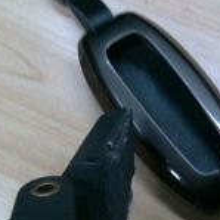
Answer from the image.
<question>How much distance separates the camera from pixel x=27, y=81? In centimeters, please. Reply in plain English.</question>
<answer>Around 14.8 cm.</answer>
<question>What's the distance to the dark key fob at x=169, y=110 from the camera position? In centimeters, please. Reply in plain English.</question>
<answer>Estimated at 12.1 cm.</answer>
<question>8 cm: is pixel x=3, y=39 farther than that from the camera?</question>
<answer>yes</answer>
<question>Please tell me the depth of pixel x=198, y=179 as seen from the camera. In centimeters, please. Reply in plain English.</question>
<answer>Pixel x=198, y=179 sits about 10.6 cm away.</answer>
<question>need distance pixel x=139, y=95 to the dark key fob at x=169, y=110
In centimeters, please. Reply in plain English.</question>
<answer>Somewhere around 1.3 cm.</answer>
